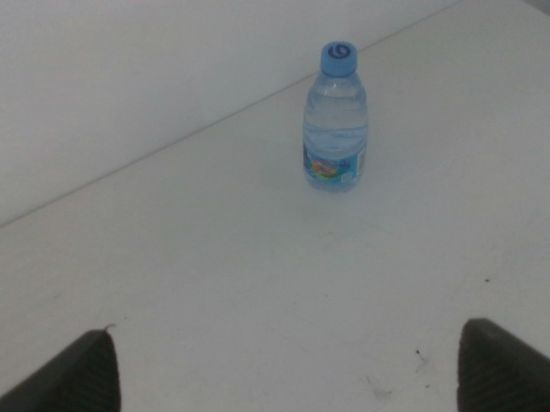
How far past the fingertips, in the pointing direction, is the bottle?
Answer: Around 16.1 in forward.
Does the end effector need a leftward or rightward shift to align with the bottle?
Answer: Right, judging by the image.
